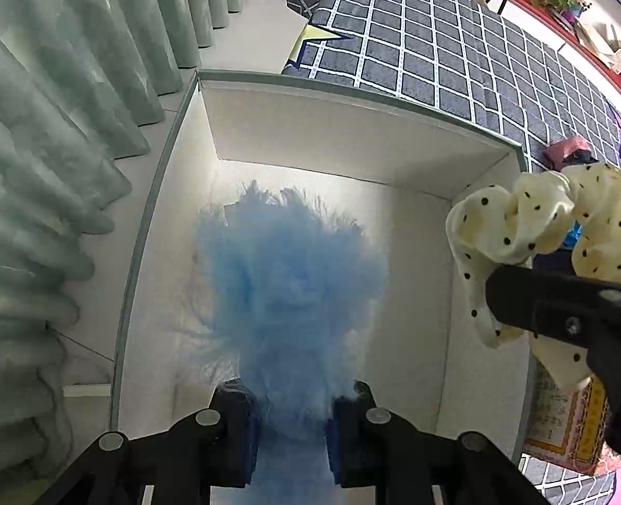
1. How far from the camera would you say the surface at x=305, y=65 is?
roughly 0.280 meters
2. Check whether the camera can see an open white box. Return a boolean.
true
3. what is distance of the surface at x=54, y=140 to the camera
roughly 0.452 meters
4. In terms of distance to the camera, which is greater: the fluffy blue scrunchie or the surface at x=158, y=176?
the surface at x=158, y=176
